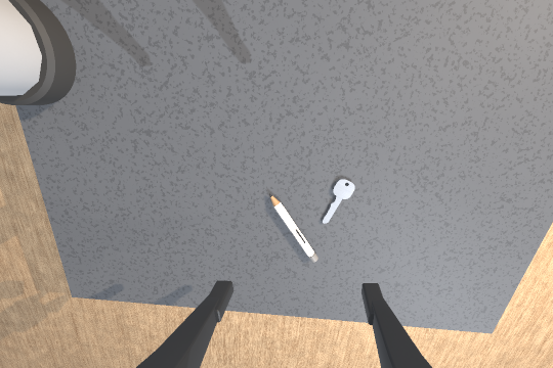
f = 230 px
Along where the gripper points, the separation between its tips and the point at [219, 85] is 12.2 centimetres.
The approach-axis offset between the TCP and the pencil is 11.4 centimetres.
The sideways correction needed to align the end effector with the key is 3.4 centimetres right.
